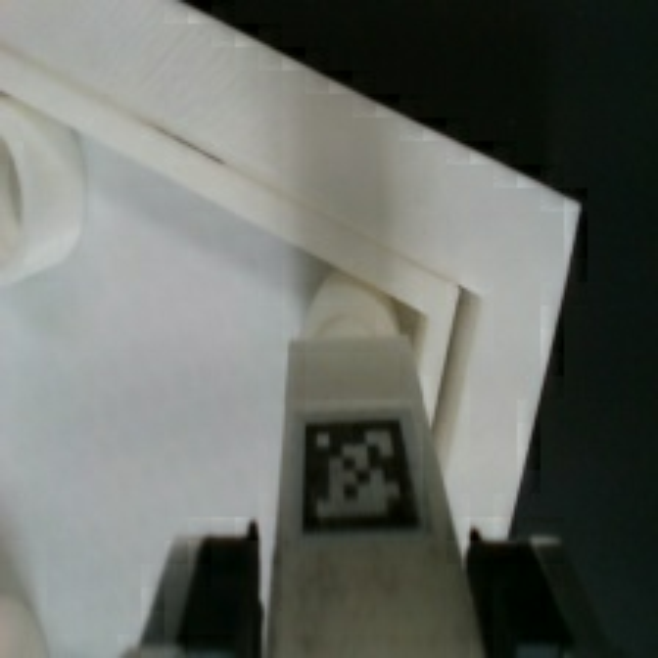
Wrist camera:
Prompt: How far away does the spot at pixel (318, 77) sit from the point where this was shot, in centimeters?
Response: roughly 12.5 cm

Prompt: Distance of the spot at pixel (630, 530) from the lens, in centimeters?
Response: roughly 16.2 cm

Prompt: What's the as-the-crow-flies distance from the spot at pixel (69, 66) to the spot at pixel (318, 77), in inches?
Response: roughly 2.8 in

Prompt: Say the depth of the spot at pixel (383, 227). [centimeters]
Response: roughly 12.9 cm

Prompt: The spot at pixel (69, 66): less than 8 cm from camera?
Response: no

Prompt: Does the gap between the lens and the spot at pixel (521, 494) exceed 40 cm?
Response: no

